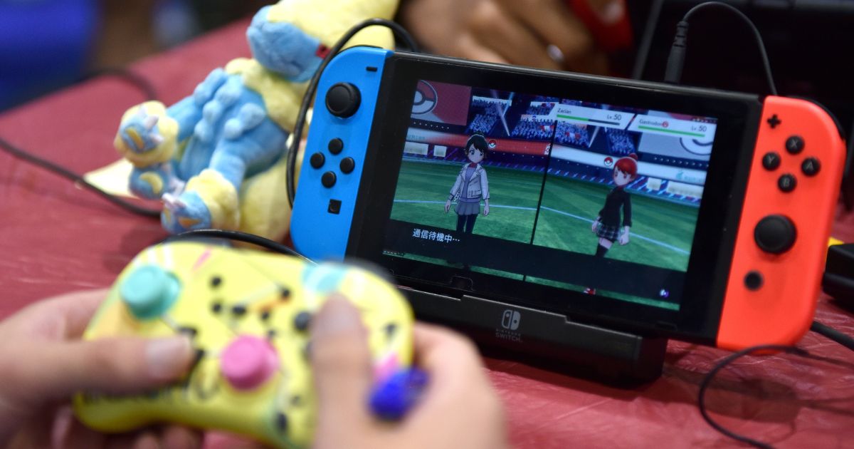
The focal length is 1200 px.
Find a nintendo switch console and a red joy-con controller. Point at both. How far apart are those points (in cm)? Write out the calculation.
Nintendo switch console: pixel (573, 197), depth ≈ 52.2 cm
Red joy-con controller: pixel (782, 226), depth ≈ 49.4 cm
Difference in the image plane ≈ 8.4 cm
Depth difference = 52.2 − 49.4 = 2.8 cm
Total distance = √(difference in the image plane² + depth difference²) = √(8.4² + 2.8²) = 8.9 cm
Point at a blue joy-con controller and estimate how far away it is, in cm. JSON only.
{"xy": [336, 153], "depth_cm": 56.7}
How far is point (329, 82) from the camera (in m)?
0.573
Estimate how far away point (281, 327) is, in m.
0.409
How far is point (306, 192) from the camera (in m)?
0.570
